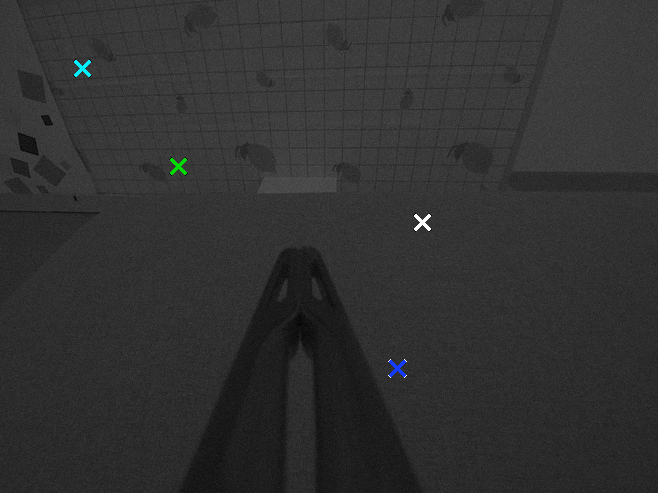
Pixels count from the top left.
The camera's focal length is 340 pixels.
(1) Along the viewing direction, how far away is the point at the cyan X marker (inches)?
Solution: Roughly 31.1 inches from the viewpoint.
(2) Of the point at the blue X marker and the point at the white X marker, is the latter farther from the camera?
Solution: Yes
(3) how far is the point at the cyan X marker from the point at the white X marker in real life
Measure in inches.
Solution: roughly 38.1 inches
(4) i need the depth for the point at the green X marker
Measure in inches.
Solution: Around 38.1 inches.
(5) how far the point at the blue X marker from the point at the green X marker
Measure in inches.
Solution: roughly 37.2 inches
